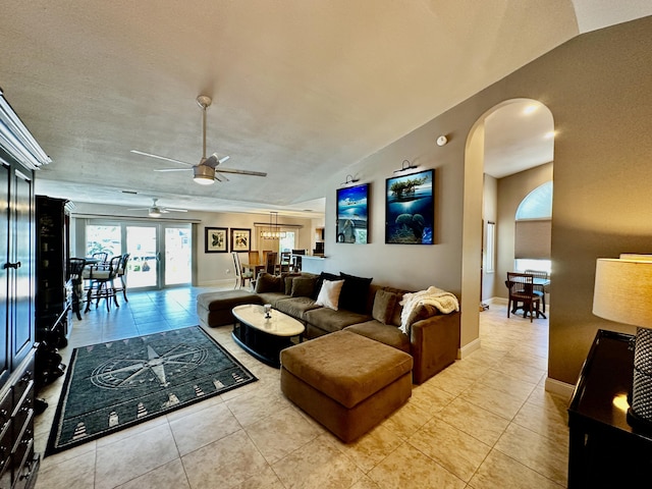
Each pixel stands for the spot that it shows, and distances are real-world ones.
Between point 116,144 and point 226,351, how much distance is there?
3.01 metres

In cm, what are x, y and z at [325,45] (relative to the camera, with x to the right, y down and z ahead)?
(0, -171, 228)

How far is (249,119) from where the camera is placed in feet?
10.6

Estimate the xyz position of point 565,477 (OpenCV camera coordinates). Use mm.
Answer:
(1490, 1446, 1649)

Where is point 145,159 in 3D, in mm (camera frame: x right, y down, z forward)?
(-2630, -1237, 3863)

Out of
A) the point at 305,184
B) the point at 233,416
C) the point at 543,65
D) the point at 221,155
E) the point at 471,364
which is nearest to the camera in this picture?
the point at 233,416

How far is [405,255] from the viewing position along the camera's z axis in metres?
3.90

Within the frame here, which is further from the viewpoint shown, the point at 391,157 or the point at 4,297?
the point at 391,157

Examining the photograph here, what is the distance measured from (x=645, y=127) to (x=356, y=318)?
3207 millimetres

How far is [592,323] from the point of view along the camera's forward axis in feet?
7.88

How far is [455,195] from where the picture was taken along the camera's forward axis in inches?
132

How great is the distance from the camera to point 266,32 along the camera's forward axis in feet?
6.82

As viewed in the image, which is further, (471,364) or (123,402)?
(471,364)

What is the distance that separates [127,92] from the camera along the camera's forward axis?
2.56 m

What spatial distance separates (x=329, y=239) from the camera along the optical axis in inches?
207

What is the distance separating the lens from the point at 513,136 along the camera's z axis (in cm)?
425

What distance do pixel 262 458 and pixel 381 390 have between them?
3.21ft

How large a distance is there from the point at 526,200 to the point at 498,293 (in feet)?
7.56

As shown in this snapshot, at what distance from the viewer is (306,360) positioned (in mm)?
2289

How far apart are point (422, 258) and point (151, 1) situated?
3.64 meters

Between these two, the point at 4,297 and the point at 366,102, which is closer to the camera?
the point at 4,297

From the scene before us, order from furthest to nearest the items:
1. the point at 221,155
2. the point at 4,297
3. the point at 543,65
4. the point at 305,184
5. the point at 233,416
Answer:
1. the point at 305,184
2. the point at 221,155
3. the point at 543,65
4. the point at 233,416
5. the point at 4,297

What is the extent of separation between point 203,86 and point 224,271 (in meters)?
7.24
